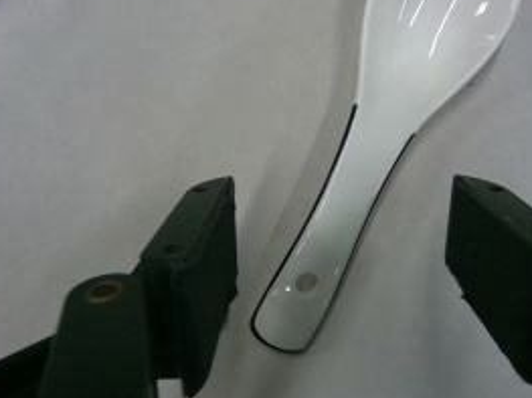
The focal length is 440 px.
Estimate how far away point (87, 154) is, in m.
0.12
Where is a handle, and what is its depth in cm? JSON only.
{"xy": [294, 304], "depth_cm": 12.4}
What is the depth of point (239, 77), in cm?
13.3
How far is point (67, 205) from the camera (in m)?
0.12
